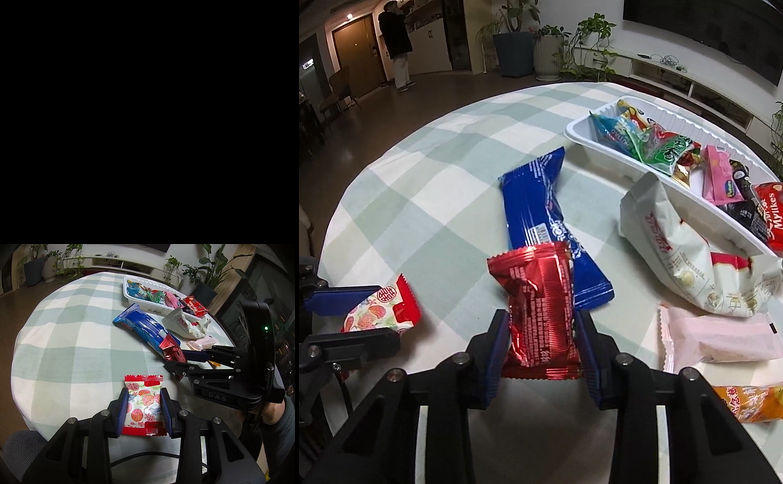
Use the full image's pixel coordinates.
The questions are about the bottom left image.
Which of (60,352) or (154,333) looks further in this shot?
(154,333)

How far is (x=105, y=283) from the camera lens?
31.3cm

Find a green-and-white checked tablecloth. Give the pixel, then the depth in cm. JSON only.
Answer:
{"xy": [70, 347], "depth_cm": 13.9}

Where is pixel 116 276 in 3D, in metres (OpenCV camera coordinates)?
(-0.127, -0.398, 0.399)

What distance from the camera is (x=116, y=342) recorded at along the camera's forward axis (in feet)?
0.57

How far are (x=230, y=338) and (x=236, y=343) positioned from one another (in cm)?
22.1

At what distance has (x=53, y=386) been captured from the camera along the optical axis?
103 millimetres

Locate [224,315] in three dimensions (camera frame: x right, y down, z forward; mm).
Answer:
(2073, -1230, 2208)

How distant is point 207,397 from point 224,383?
0.075 ft

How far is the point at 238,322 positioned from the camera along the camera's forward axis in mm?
1975

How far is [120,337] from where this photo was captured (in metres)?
0.18

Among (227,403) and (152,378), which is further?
(152,378)

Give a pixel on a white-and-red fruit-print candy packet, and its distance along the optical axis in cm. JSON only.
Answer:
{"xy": [143, 404], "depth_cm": 10.8}

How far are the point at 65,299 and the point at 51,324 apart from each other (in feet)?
0.34

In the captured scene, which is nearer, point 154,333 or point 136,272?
point 154,333

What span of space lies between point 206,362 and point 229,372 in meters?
0.14

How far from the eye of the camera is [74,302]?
0.20 m

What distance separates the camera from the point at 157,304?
25.3cm

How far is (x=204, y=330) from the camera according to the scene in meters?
0.26
